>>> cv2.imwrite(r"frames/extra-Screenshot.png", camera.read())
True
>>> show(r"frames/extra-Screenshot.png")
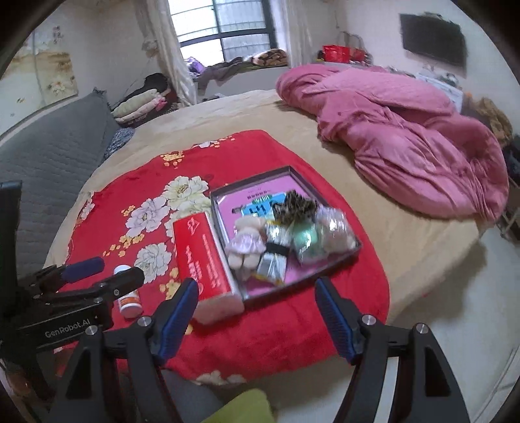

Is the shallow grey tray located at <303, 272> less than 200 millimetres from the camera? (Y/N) N
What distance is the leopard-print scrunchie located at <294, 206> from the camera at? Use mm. That's 314 millimetres.
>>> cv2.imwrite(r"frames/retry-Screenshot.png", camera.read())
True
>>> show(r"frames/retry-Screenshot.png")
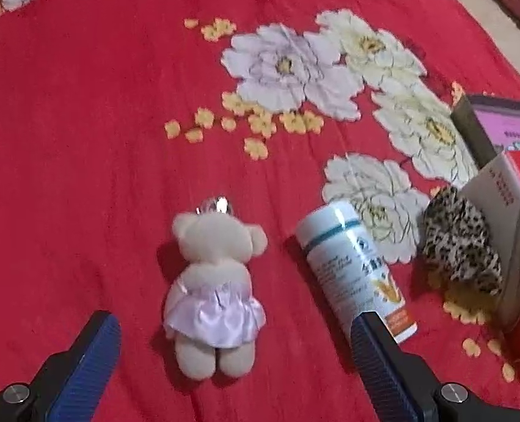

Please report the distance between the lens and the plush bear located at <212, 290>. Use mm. Close to 219 millimetres.
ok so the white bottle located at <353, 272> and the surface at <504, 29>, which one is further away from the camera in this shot The surface at <504, 29> is the more distant one.
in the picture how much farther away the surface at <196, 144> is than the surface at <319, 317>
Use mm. About 57 millimetres.
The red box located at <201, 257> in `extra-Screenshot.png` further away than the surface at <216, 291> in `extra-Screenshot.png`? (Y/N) Y
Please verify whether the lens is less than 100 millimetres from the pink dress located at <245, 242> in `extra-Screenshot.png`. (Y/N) N
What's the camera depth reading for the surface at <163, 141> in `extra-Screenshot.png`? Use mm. About 953 millimetres from the camera.
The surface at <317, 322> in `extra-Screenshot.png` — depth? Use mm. 276 millimetres from the camera.
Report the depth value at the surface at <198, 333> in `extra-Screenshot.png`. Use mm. Approximately 278 millimetres.
